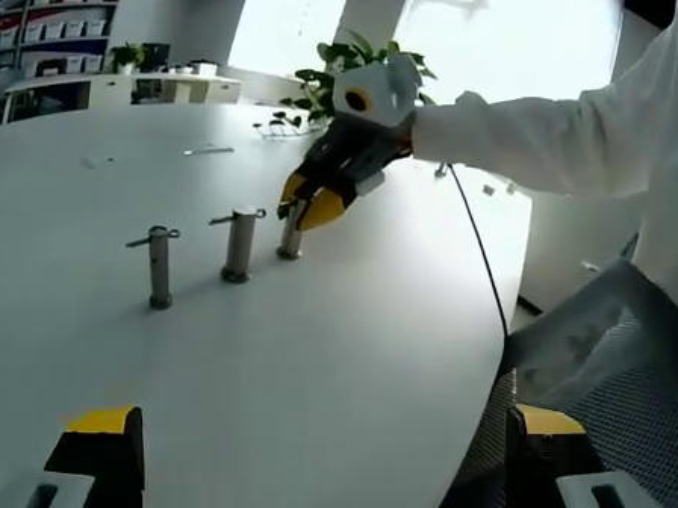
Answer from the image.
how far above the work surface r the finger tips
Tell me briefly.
I'd estimate 67 millimeters.

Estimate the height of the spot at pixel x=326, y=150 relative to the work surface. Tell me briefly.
Its height is 105 millimeters.

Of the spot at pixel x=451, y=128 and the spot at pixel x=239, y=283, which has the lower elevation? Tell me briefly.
The spot at pixel x=239, y=283 is lower.

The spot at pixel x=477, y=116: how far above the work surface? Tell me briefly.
It's 198 millimeters up.

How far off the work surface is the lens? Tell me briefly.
The camera is at 175 millimeters.

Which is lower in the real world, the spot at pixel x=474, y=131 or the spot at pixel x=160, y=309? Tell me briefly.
It's the spot at pixel x=160, y=309.

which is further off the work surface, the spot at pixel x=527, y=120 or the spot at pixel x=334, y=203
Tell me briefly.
The spot at pixel x=527, y=120 is higher.

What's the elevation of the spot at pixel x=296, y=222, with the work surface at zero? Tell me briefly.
Its height is 40 millimeters.

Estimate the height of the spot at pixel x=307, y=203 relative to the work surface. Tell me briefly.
It's 60 millimeters up.

